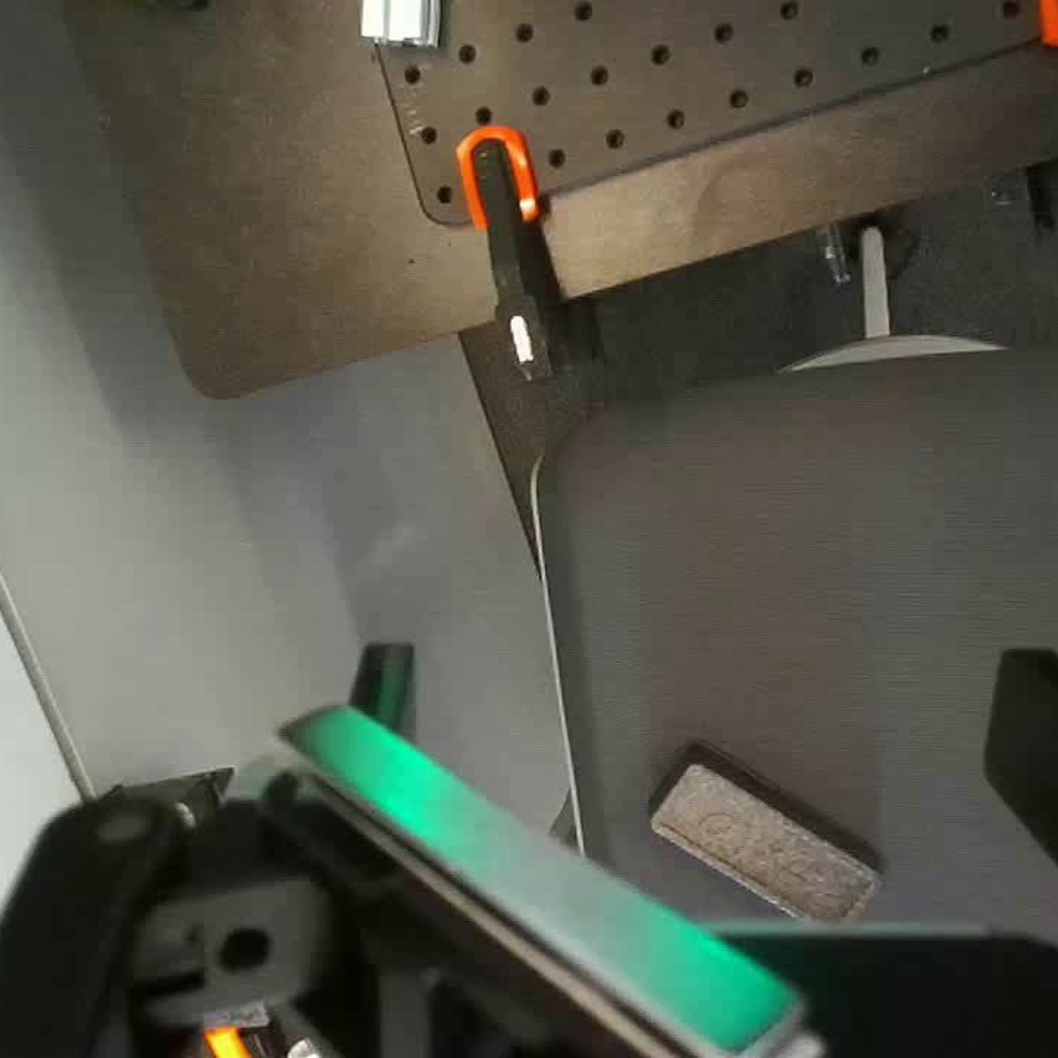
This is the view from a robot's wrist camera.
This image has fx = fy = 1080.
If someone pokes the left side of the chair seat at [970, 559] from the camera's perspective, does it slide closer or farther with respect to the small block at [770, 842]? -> farther
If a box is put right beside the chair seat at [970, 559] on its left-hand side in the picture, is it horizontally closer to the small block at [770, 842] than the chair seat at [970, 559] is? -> yes
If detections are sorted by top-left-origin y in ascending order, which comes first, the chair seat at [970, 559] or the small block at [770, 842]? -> the chair seat
